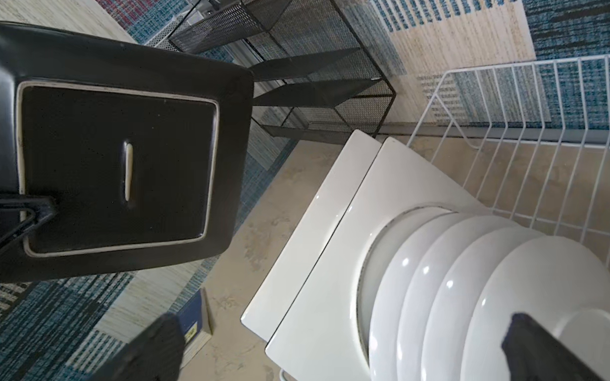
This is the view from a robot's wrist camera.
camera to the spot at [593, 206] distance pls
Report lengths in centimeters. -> 36.1cm
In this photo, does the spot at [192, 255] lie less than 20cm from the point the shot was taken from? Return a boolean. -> false
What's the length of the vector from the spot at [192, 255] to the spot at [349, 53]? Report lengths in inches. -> 14.5in
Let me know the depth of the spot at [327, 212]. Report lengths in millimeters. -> 329mm
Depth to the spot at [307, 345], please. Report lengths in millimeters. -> 282mm
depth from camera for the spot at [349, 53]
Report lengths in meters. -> 0.531m
